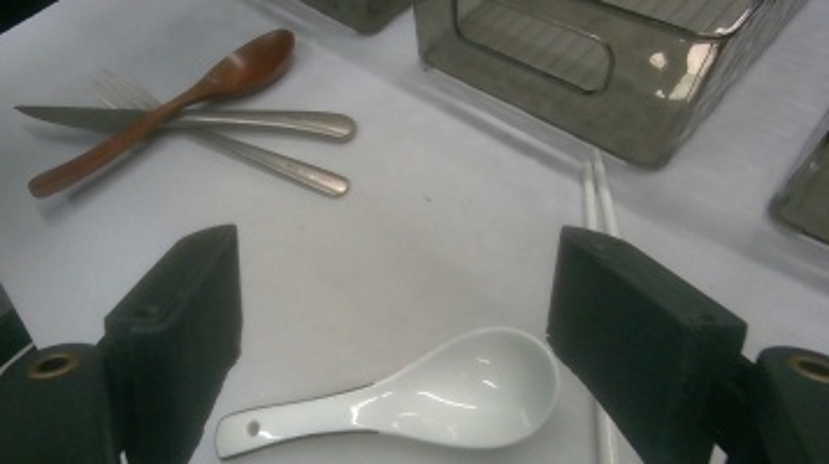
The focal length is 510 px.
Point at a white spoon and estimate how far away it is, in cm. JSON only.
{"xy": [467, 400], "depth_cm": 18.8}
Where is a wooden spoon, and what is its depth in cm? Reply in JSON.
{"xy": [254, 66], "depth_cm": 31.7}
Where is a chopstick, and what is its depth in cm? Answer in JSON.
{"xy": [597, 200], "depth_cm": 23.4}
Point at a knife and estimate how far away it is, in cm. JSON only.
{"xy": [328, 124], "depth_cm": 29.0}
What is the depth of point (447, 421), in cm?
18.5
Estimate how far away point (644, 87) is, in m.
0.20
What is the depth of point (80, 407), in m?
0.06
